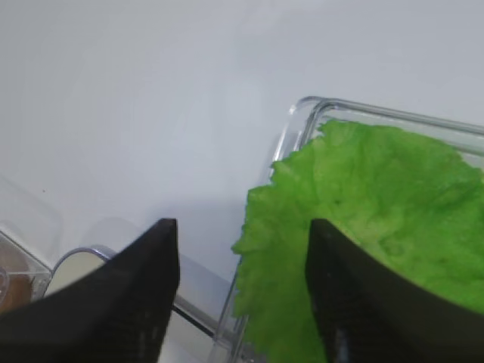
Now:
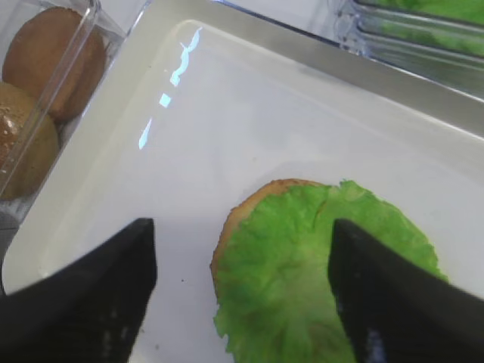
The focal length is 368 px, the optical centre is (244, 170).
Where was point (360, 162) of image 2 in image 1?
out of view
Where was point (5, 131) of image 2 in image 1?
out of view
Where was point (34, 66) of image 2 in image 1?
out of view
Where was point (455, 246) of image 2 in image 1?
out of view
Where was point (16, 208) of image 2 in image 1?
out of view
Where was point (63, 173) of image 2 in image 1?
out of view
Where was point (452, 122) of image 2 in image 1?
out of view
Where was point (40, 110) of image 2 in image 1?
out of view
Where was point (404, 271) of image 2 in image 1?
on the gripper
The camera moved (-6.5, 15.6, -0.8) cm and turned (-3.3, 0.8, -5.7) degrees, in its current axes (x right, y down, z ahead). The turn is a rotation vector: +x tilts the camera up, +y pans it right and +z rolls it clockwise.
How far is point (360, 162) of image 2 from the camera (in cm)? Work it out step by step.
In image 1: out of view, so can't triangulate
Depth ≈ 21.5 cm
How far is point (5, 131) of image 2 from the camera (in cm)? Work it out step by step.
In image 1: out of view, so can't triangulate
Depth ≈ 26.6 cm
